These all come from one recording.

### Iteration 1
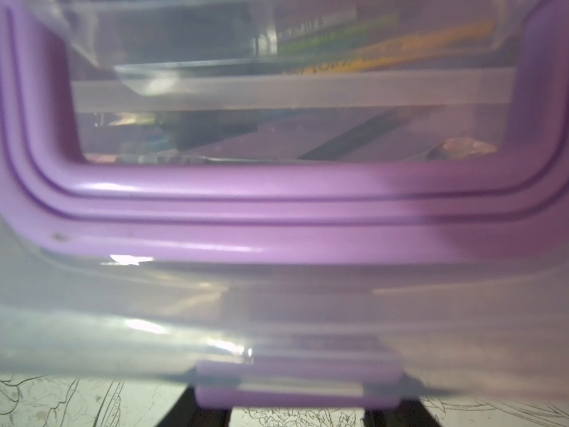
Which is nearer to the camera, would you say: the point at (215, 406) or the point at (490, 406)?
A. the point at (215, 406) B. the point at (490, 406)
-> A
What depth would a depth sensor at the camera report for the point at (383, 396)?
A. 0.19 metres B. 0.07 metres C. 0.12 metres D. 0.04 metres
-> B
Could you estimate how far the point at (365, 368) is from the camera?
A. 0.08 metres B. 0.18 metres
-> A
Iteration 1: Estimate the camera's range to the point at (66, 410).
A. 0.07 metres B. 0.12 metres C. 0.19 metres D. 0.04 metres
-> C

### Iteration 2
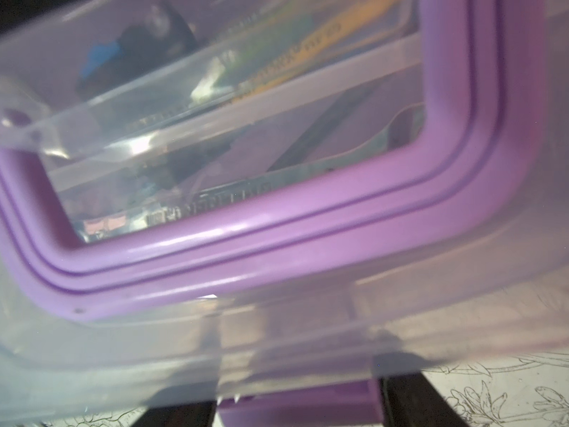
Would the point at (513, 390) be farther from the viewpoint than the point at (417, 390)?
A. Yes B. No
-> A

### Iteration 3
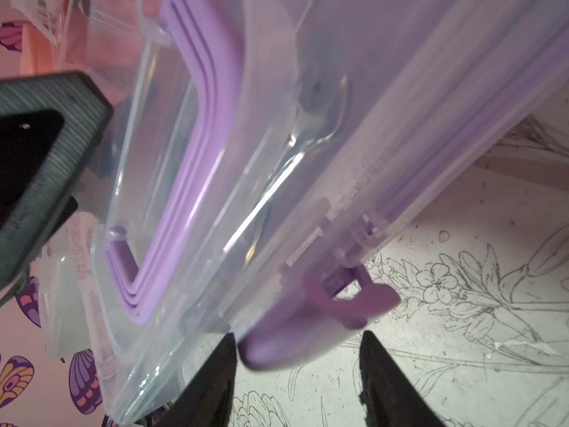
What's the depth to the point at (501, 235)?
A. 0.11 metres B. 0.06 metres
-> A
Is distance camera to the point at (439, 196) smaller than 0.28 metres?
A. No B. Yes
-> B
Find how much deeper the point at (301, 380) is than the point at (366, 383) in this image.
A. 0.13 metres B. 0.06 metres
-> A

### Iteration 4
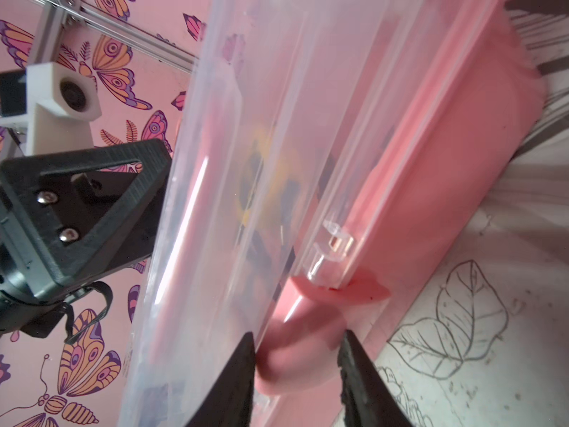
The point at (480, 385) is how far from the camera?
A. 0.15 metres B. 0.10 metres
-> B
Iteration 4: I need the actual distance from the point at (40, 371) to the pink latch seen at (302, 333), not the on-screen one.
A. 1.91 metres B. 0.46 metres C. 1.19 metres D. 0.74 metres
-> D

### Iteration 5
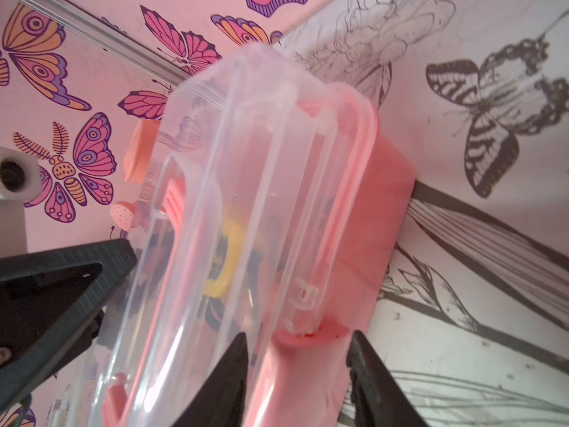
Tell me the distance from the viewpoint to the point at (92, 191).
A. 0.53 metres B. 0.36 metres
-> A
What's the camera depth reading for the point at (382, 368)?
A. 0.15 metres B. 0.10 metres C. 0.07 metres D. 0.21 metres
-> C
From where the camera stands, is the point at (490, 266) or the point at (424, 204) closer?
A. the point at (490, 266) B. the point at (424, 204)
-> A
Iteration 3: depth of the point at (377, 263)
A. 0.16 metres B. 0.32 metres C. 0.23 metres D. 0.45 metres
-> A
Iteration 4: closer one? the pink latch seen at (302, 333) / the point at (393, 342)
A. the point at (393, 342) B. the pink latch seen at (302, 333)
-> B
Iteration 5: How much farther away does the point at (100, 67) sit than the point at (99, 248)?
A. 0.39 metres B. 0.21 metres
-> A
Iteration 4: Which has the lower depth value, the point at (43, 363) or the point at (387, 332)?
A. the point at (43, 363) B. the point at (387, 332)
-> B
